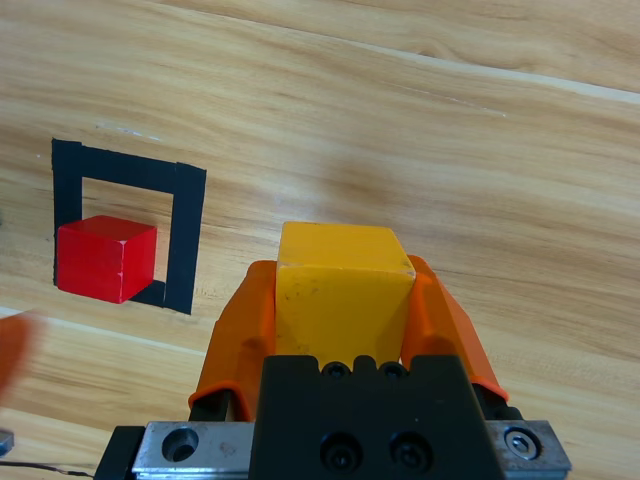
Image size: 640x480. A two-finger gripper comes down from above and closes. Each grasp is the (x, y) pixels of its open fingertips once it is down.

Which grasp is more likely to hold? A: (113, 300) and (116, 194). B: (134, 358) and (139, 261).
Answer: A

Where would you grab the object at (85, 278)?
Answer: [[109, 309], [130, 185]]

